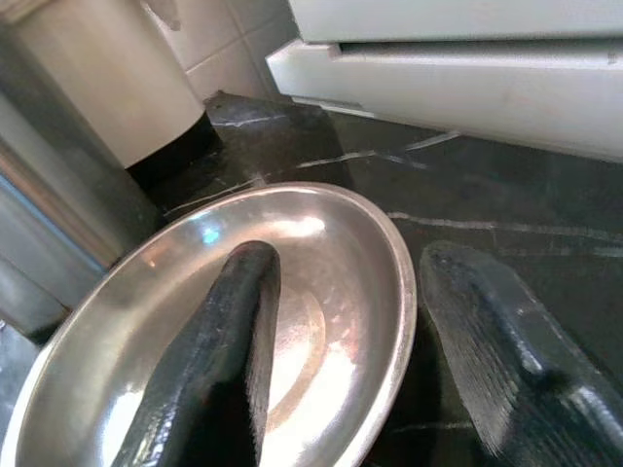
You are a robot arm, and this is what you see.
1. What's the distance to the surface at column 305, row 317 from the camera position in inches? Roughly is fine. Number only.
8
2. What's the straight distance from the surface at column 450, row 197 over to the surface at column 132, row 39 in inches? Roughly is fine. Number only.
13
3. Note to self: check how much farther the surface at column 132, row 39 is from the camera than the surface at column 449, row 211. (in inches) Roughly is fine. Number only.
5
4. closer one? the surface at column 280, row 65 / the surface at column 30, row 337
surface at column 30, row 337
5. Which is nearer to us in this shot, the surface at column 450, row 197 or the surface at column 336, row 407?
surface at column 336, row 407
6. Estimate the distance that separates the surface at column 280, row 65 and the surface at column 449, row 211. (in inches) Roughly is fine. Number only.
13
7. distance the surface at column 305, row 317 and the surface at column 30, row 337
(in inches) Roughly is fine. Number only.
9
